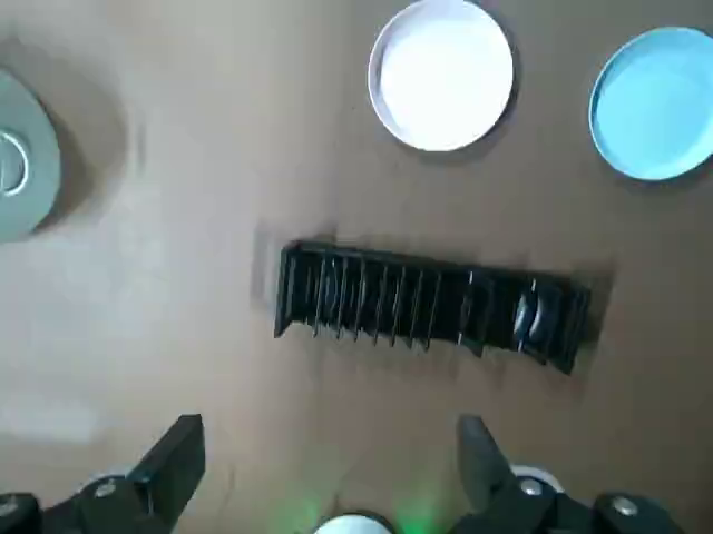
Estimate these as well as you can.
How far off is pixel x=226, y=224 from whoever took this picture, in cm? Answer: 61.6cm.
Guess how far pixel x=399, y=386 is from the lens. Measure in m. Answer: 0.657m.
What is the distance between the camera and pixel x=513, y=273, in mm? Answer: 602mm.
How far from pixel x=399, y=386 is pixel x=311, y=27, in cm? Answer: 52.1cm.
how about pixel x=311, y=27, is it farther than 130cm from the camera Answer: No.
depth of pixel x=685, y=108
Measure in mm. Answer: 562mm.
